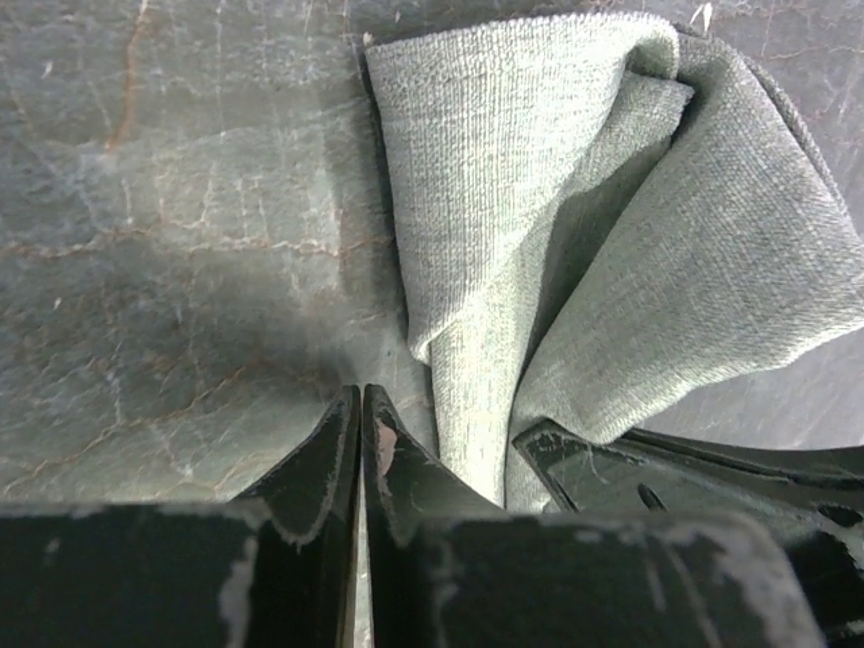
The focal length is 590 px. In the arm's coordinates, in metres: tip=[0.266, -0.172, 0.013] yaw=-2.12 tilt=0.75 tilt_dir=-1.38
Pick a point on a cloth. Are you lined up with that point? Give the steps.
Cloth: at (635, 257)
Where the gripper would land, going straight down: (347, 389)
Gap right in the image ≈ 0.063 m
Gap up in the image ≈ 0.034 m
Image right, in the arm's axes = (cos(yaw), sin(yaw)) = (cos(-2.12), sin(-2.12)) = (-0.522, -0.853)
Image up, in the arm's axes = (-sin(yaw), cos(yaw)) = (0.853, -0.522)
Move = gap right · image right + gap up · image up = 0.063 · (-0.522, -0.853) + 0.034 · (0.853, -0.522) = (-0.004, -0.071) m
Target = tip + move = (0.266, -0.172) + (-0.004, -0.071) = (0.262, -0.243) m
Distance to move = √((-0.004)² + (-0.071)²) = 0.071 m
Lined up (within 0.02 m)? 0.071 ≥ 0.02, so no
